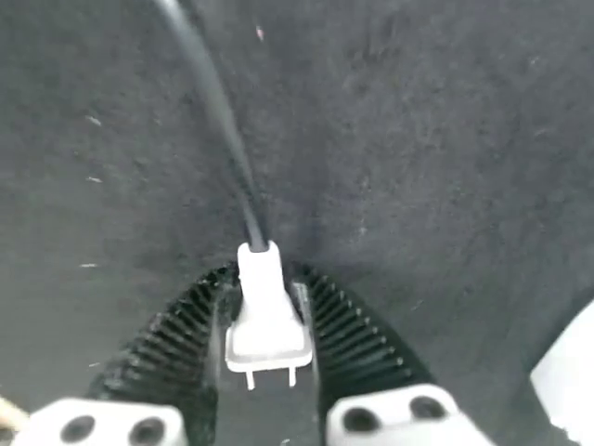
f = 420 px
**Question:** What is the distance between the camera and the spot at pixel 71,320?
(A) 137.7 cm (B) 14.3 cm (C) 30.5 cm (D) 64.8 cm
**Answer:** B

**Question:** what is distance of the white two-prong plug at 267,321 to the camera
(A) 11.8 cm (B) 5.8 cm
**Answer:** A

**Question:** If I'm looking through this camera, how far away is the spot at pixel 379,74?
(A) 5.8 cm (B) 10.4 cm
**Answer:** B

